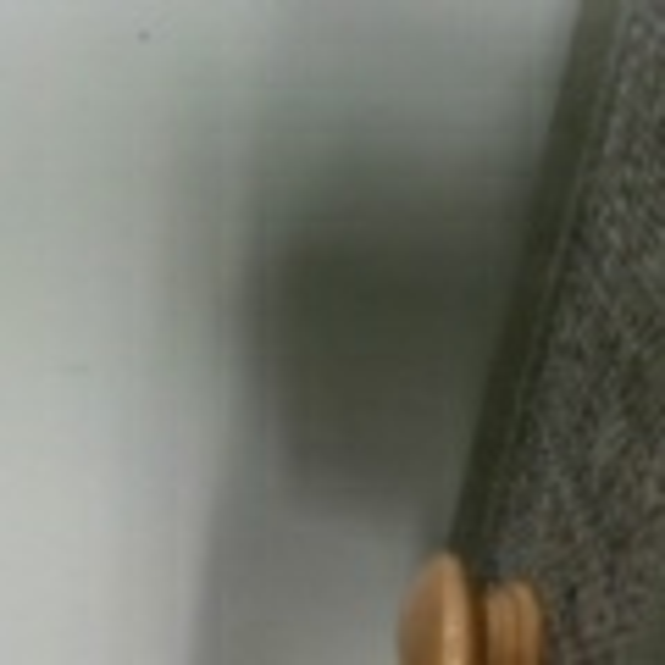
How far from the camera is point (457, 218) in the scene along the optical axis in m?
0.223

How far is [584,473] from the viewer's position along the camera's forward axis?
0.105m

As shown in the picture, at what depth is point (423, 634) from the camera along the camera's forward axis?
4.62 inches

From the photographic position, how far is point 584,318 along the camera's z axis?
11.1cm

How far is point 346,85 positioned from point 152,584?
0.540 ft

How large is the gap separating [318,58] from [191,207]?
0.163 feet

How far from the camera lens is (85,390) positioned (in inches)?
9.42

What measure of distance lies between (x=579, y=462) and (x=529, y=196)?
0.128 meters

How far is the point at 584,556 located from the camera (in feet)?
0.336

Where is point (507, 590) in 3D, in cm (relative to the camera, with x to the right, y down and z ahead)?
(2.1, 3.4, 12.2)

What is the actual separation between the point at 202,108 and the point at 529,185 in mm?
86

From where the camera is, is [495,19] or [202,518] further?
[202,518]

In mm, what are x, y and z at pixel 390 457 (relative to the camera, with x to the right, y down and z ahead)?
(9, 30, 253)

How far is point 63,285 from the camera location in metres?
0.226

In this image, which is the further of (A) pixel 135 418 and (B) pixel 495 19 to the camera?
(A) pixel 135 418

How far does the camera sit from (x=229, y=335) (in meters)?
0.234

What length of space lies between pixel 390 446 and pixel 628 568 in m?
0.162

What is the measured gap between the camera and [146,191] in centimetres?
21.6

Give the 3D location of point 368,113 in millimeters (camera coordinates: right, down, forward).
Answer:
(2, -61, 210)

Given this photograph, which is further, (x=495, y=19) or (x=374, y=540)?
(x=374, y=540)
